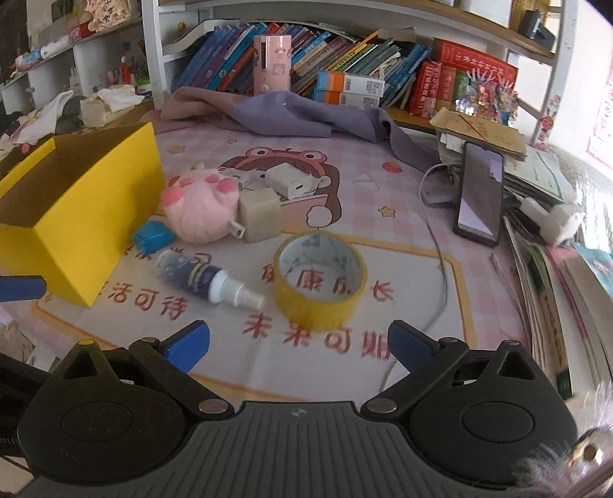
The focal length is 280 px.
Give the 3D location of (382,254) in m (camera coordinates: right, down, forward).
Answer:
(0.100, -0.001, 0.324)

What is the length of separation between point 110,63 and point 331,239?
1121mm

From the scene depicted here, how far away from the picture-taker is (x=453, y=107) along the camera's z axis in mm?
576

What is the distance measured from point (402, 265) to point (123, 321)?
0.311 m

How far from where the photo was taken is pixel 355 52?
519mm

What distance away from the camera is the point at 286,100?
1.684 ft

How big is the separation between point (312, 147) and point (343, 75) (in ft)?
0.635

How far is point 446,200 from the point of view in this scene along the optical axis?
38.6 centimetres

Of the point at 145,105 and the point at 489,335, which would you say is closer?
the point at 489,335

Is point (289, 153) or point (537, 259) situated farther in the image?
point (289, 153)

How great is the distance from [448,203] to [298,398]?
14.19 inches

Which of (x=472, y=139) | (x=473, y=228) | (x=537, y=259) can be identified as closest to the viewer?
(x=537, y=259)

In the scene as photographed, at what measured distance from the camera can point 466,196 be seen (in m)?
0.355

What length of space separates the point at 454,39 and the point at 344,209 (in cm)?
67.0

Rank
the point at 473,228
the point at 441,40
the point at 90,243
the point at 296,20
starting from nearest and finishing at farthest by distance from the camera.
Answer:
the point at 90,243
the point at 473,228
the point at 441,40
the point at 296,20

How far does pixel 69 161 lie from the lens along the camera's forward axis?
1.189 ft

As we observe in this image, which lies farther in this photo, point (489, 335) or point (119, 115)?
point (119, 115)

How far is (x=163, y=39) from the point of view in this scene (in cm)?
52.8

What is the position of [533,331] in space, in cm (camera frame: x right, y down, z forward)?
(26.7, 8.6, 23.2)

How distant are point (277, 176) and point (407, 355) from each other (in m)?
0.325

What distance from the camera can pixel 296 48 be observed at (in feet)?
1.756

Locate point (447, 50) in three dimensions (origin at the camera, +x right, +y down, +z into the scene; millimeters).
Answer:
(351, -475, 467)

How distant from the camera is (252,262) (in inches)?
12.14
